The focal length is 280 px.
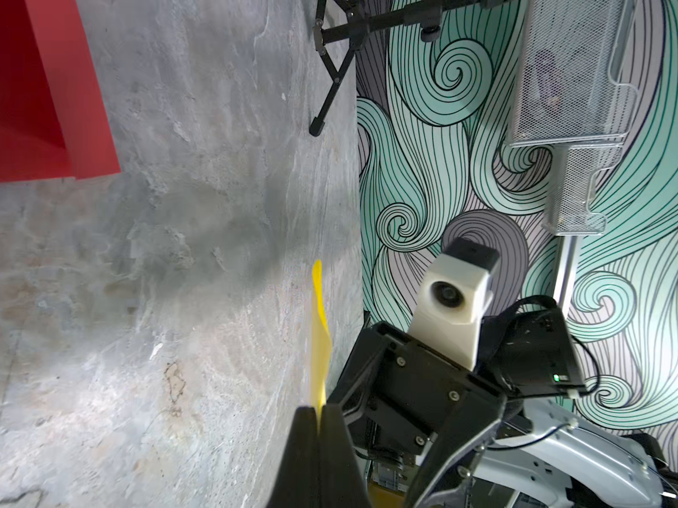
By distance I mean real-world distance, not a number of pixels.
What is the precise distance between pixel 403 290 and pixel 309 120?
0.50 metres

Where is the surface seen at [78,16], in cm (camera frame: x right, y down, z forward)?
(-13.0, -11.2, 13.4)

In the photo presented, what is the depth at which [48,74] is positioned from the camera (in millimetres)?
124

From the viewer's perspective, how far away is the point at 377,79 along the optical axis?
633 mm

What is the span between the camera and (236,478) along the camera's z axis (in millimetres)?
269

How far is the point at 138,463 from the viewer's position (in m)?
0.17

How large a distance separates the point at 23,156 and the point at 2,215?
0.03m

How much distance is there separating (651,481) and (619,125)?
454 millimetres

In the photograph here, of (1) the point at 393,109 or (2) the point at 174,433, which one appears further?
(1) the point at 393,109

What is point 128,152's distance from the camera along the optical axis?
0.527 ft

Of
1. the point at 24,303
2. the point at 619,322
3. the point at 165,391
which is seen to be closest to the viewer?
the point at 24,303

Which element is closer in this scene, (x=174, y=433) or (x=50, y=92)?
(x=50, y=92)

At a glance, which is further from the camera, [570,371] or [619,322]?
[619,322]

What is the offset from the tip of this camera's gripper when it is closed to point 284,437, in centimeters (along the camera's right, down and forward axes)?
(-6.4, 16.8, 26.3)

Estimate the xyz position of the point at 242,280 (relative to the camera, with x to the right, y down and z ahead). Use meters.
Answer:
(-0.094, 0.024, 0.267)

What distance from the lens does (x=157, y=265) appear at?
18.2cm

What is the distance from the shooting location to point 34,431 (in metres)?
0.12

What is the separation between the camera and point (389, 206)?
708 mm

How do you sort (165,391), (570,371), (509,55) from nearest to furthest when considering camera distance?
1. (165,391)
2. (570,371)
3. (509,55)

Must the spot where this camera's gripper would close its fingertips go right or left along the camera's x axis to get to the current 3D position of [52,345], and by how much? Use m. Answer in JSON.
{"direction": "left", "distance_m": 0.134}

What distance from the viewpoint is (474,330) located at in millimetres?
204

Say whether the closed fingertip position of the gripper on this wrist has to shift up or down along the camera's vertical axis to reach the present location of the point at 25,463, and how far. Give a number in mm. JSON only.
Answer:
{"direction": "down", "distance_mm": 40}

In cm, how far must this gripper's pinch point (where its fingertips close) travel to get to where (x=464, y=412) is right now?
13.9

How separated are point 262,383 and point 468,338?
0.706 ft

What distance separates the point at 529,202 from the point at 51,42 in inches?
28.52

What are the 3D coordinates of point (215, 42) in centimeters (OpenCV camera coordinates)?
(-10.0, -15.9, 22.4)

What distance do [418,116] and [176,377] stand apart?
0.64 meters
